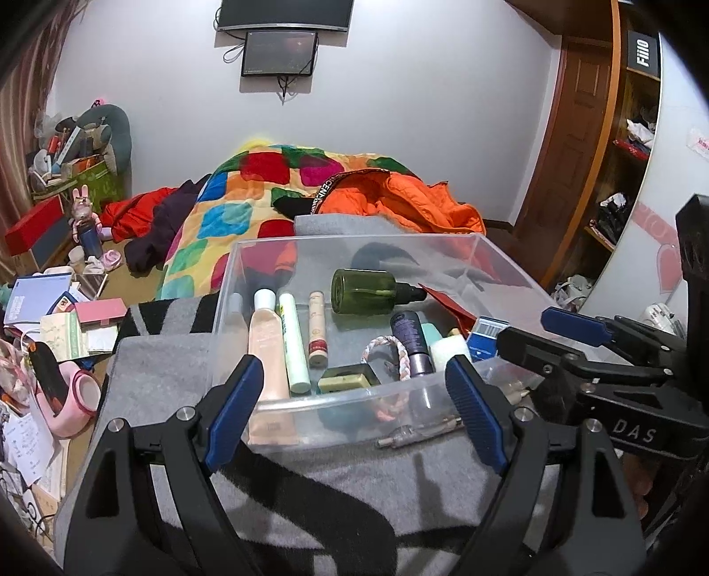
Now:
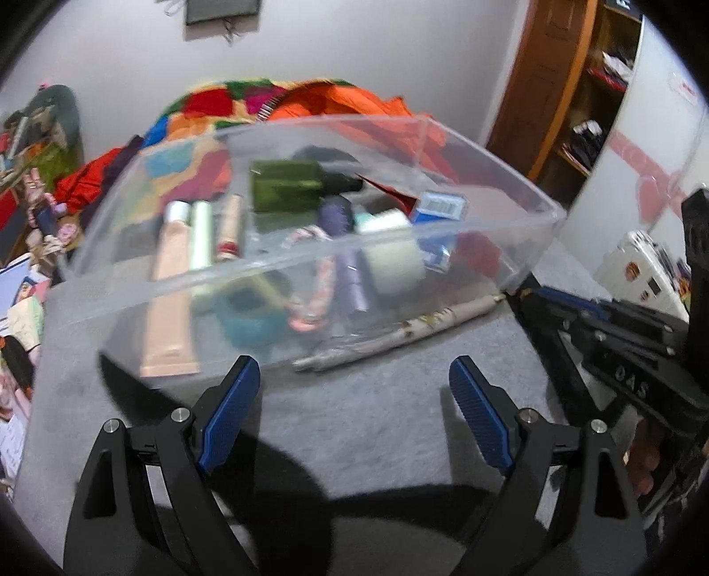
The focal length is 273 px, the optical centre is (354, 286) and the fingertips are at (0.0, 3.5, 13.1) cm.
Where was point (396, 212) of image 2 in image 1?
[457, 335]
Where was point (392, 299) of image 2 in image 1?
[452, 401]
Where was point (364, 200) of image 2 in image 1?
[424, 305]
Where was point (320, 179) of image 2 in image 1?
[392, 289]
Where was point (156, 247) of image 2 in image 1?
[249, 331]
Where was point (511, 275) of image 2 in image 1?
[534, 376]
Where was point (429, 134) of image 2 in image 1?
[479, 245]
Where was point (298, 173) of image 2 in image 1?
[376, 283]
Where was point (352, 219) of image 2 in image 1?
[420, 331]
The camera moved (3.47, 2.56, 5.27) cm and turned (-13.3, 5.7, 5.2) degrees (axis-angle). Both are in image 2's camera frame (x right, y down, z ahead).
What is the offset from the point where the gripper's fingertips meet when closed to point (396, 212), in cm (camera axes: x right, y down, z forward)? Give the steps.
Match in image 1: (457, 335)
Lens distortion: too large to triangulate
Depth by eye ≈ 13.7 cm
Right of the camera = (x − centre x) × depth ÷ focal length = (396 − 354) × 13.7 ÷ 273 = 2.1 cm
Down from the camera = (y − centre y) × depth ÷ focal length = (212 − 286) × 13.7 ÷ 273 = -3.7 cm
Offset = (right, down, depth) − fingertips = (2.1, -3.7, 13.7) − (0.0, 3.5, 13.1) = (2.1, -7.2, 0.6) cm
Is that point where the fingertips would close? no
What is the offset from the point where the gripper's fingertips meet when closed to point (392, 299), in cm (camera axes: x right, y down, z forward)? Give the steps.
Match in image 1: (452, 401)
Lens distortion: too large to triangulate
Depth by eye ≈ 12.3 cm
Right of the camera = (x − centre x) × depth ÷ focal length = (392 − 354) × 12.3 ÷ 273 = 1.7 cm
Down from the camera = (y − centre y) × depth ÷ focal length = (299 − 286) × 12.3 ÷ 273 = 0.6 cm
Offset = (right, down, depth) − fingertips = (1.7, 0.6, 12.3) − (0.0, 3.5, 13.1) = (1.7, -2.9, -0.8) cm
Is that point where the fingertips would close? no
